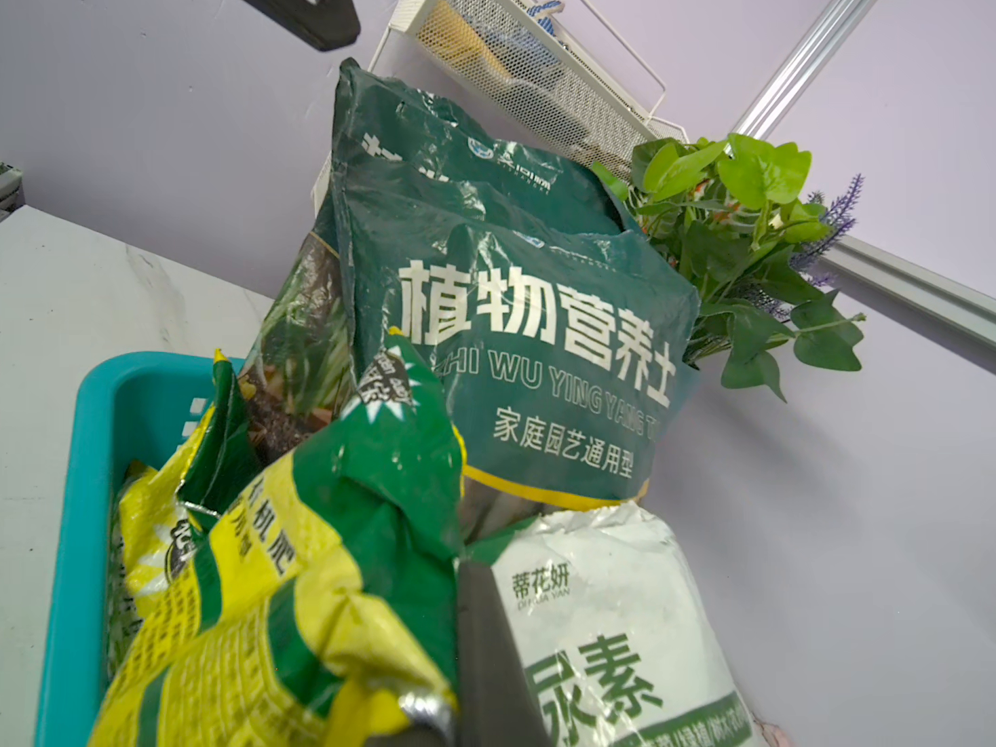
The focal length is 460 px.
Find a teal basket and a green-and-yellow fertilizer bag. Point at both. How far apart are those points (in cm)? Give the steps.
Teal basket: at (136, 397), depth ≈ 21.5 cm
Green-and-yellow fertilizer bag: at (345, 660), depth ≈ 6.3 cm
Gap in the image plane ≈ 13.5 cm
Depth gap = 21.5 − 6.3 = 15.2 cm
Total distance = √(gap in the image plane² + depth gap²) = √(13.5² + 15.2²) = 20.3 cm
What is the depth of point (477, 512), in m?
0.155
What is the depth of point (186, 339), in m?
0.403
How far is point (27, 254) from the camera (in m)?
0.380
